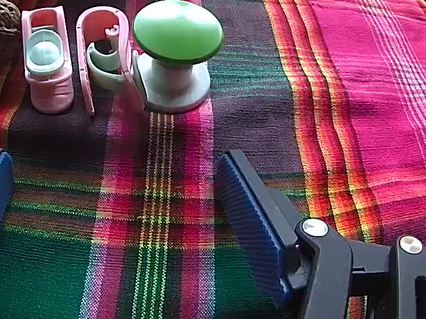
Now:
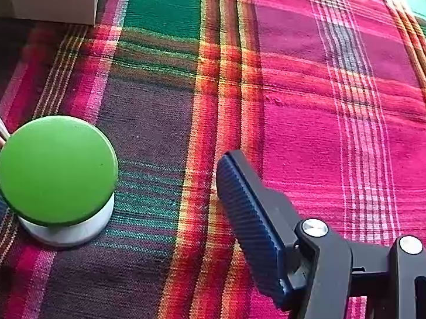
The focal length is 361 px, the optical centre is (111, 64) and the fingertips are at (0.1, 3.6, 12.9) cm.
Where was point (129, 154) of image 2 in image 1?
[236, 41]
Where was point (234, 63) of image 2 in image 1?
out of view
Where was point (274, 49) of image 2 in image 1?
out of view
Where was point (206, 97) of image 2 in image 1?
[273, 4]
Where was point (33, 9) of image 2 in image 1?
out of view
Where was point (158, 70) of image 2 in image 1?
out of view
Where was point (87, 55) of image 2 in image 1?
out of view
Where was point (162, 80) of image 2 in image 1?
out of view
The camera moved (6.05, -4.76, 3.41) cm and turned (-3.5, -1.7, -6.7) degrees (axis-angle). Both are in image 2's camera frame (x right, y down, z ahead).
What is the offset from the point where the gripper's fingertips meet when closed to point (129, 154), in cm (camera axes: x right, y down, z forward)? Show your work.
In image 1: (236, 41)
Lens distortion: small
Without the rotation = (236, 41) rotated by (3.5, 1.7, 6.7) degrees = (252, 34)
Disparity in x = 252 - 129 = 123 px
Pixels from centre = 252 - 111 = 141 px
Depth = (focal length * move right - pixels from centre * move ahead) / disparity = (361 * 6.05 - 141 * 3.41) / 123 = (2184.05 - 480.81) / 123 = 1703.24 / 123 = 13.8 cm
Right of the camera = (x - centre x) * depth / focal length = (129 - 111) * 13.8 / 361 = 0.7 cm
Down from the camera = (y - centre y) * depth / focal length = (154 - 64) * 13.8 / 361 = 3.4 cm
Offset = (right, down, depth) - fingertips = (0.7, 3.4, 13.8) - (0.1, 3.6, 12.9) = (0.6, -0.2, 0.9) cm
If I closed now, would that point be between the fingertips? maybe
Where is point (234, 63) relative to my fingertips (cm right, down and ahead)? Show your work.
In image 1: out of view, so can't triangulate
Depth by eye ≈ 15.9 cm
Right of the camera ≈ 5.7 cm
Down from the camera ≈ -0.1 cm
Offset = (right, down, depth) - fingertips = (5.7, -0.1, 15.9) - (0.1, 3.6, 12.9) = (5.6, -3.7, 3.0) cm
If I closed now, would that point be between the fingertips? no
